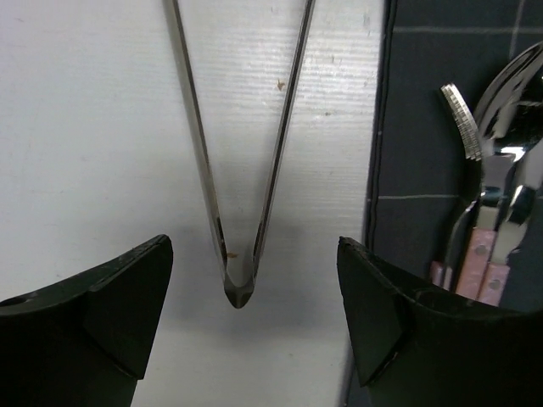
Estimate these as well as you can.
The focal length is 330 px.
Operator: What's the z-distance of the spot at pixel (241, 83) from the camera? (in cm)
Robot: 18.4
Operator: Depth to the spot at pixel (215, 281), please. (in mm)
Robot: 210
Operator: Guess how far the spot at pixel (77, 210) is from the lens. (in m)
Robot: 0.204
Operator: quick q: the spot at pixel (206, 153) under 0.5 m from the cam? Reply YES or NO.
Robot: YES
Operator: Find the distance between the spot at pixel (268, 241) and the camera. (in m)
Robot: 0.203
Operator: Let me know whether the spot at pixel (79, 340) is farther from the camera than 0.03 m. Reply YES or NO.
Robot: YES
